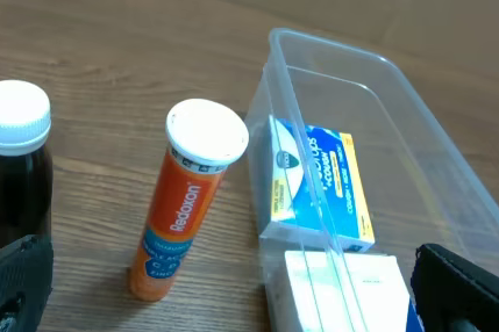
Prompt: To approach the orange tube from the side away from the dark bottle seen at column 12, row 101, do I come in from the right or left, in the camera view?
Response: Right.

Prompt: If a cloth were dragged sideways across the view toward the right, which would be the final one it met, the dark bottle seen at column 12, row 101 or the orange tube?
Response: The orange tube.

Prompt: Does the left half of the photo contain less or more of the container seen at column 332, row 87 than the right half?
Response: Less.

